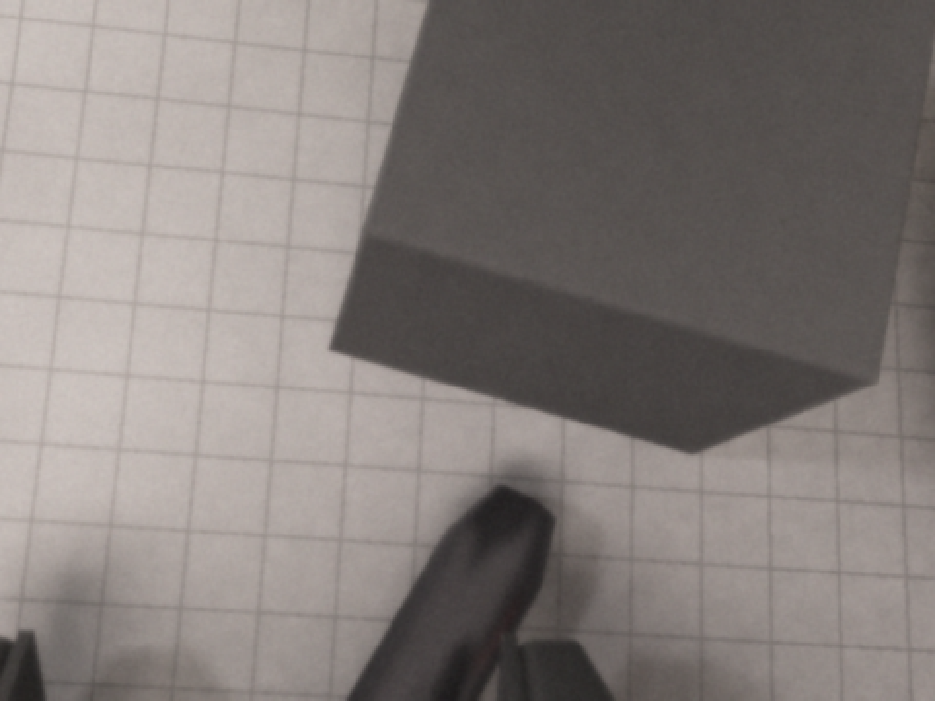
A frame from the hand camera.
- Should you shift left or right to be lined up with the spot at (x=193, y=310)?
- Left
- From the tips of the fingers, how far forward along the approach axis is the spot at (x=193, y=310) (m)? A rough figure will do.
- 0.04 meters
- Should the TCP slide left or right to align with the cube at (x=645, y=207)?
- Right
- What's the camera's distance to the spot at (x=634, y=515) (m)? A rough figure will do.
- 0.14 meters
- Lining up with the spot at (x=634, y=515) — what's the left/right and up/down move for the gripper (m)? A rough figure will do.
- Right by 0.04 meters and up by 0.00 meters
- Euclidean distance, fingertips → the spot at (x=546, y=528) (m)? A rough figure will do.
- 0.03 meters
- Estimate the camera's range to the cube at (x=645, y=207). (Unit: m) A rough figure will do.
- 0.10 meters
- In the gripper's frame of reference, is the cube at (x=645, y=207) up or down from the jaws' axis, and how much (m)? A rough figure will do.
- Up by 0.05 meters
